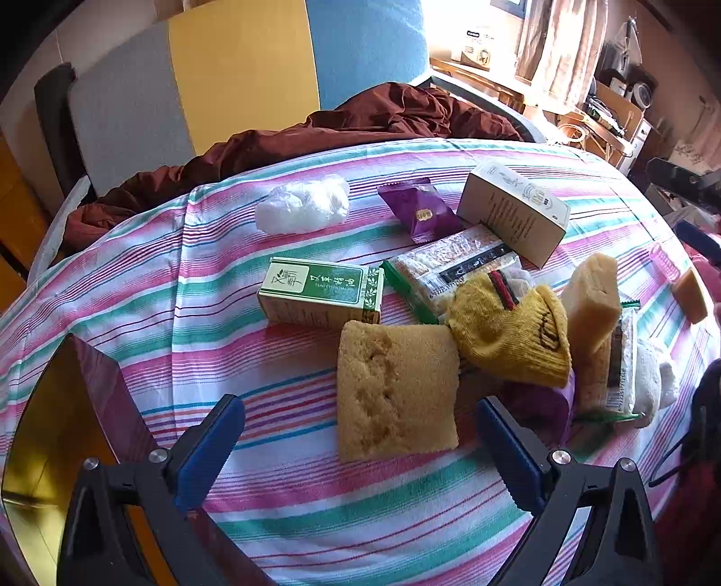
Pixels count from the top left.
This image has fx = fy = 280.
The distance between the camera and the point at (x=412, y=288) comes out to 17.8 cm.
Seen from the camera, the point at (x=495, y=244) lies at a depth of 19.7 cm.
The direct distance between the point at (x=139, y=299) and the point at (x=507, y=305) works out to 27.7 cm.
